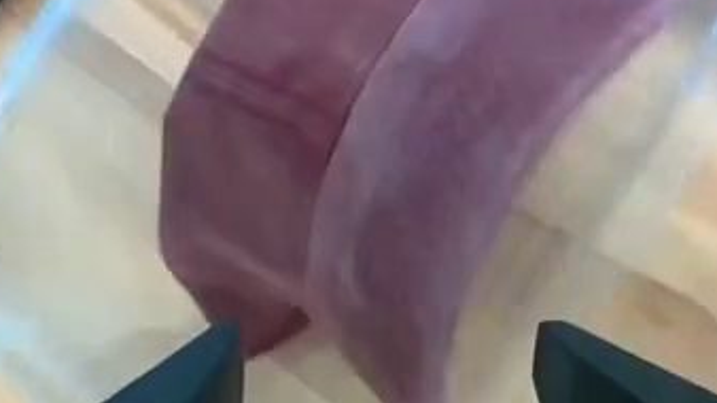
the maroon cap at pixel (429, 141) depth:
16.8 cm
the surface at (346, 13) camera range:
18.9 cm
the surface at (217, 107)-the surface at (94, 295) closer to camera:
The surface at (217, 107)
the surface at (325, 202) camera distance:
18.1 cm
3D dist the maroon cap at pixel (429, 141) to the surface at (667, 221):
17.6 cm
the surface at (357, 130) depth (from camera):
17.7 cm
